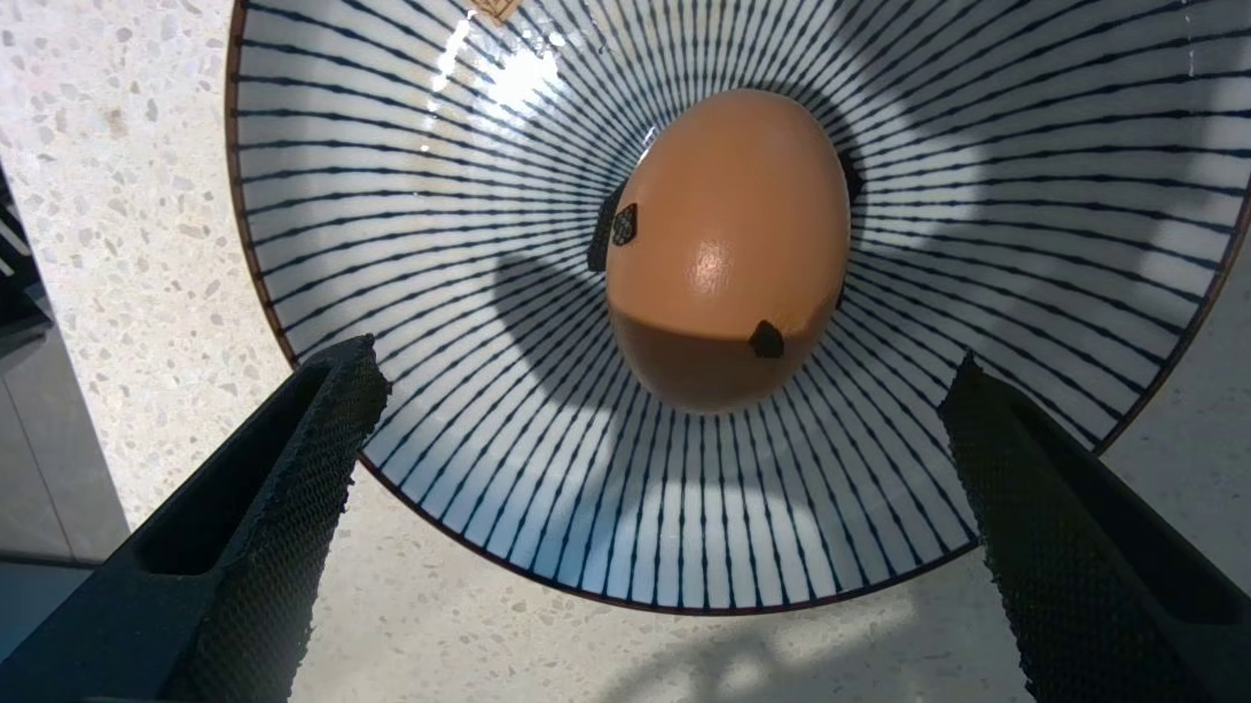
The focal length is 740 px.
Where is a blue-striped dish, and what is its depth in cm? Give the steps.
Position in the image: (1050, 124)
Opposite edges: (265, 306), (1210, 306)
Size in the image = 1210 - 265 = 945 px
Physical size ≈ 17.8 cm
Depth = focal length * physical size / size in the image = 740 * 17.8 / 945 = 13.9 cm
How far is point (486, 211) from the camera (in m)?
0.160
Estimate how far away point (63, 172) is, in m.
0.176
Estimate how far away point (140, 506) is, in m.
0.223
